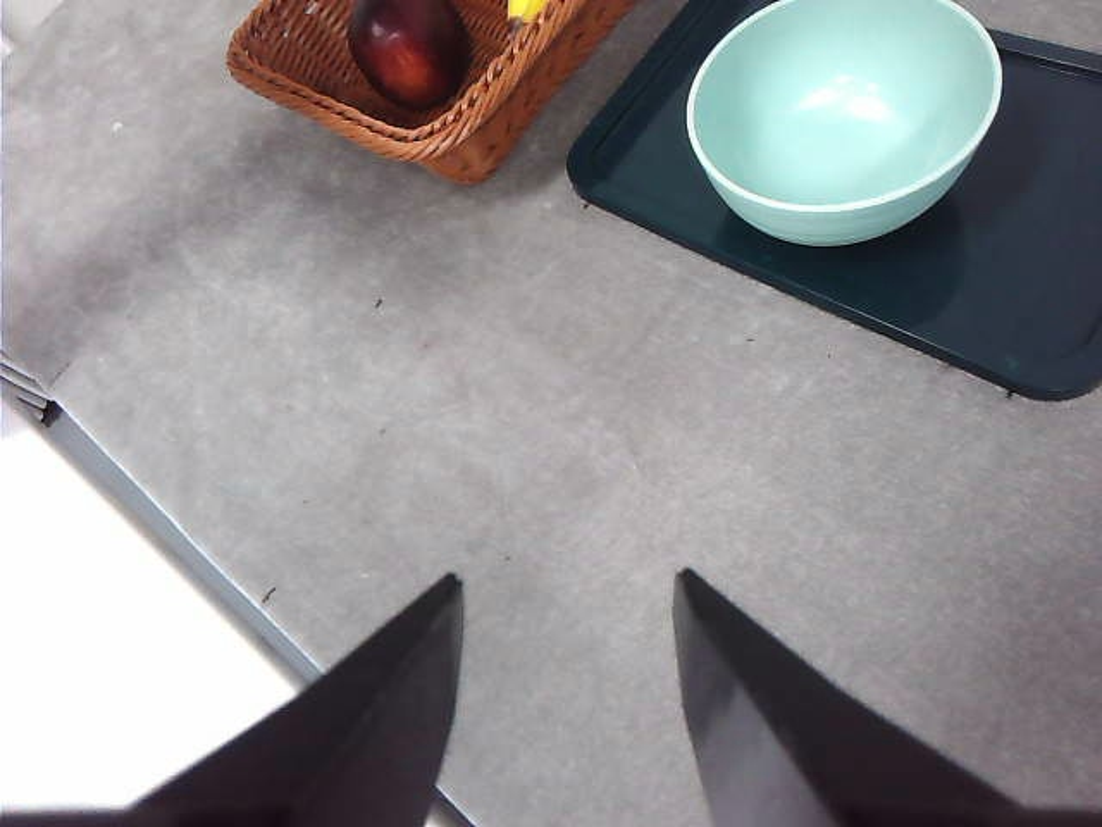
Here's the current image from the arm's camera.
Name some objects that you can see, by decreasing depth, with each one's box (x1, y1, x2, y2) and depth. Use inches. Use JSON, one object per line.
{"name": "brown wicker basket", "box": [227, 0, 634, 183], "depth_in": 18.4}
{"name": "dark red fruit", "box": [350, 0, 470, 110], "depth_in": 16.4}
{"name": "light green bowl", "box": [687, 0, 1002, 246], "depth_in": 14.6}
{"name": "black tray", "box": [568, 0, 1102, 400], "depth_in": 12.5}

